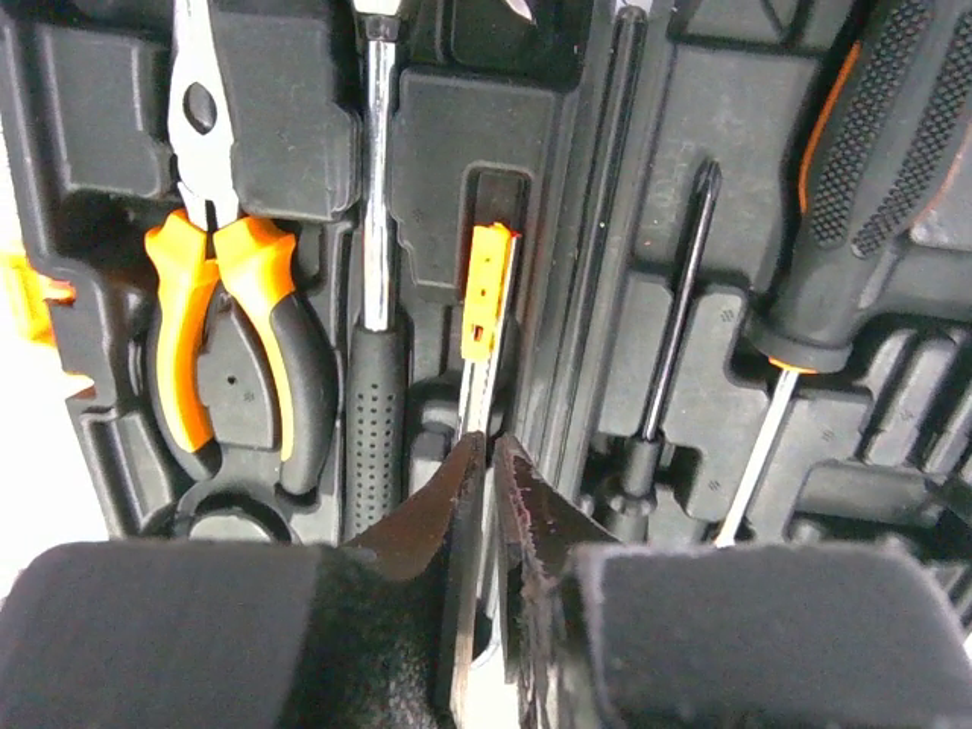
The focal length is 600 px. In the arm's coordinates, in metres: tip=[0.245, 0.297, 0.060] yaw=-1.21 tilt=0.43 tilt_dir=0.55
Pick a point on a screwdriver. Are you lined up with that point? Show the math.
Screwdriver: at (883, 152)
Spot straight below the gripper: (498, 388)
Gap right in the picture ≈ 0.087 m
Gap up in the picture ≈ 0.067 m
Picture right, in the arm's axes = (cos(yaw), sin(yaw)) = (cos(-1.21), sin(-1.21)) = (0.353, -0.936)
Picture up, in the arm's axes = (-sin(yaw), cos(yaw)) = (0.936, 0.353)
Move = gap right * picture right + gap up * picture up = 0.087 * (0.353, -0.936) + 0.067 * (0.936, 0.353) = (0.093, -0.058) m
New position = tip + move = (0.245, 0.297) + (0.093, -0.058) = (0.338, 0.239) m
Length of the move = sqrt(0.093^2 + (-0.058)^2) = 0.110 m
Lined up (within 0.02 m)? 0.110 >= 0.02, so no
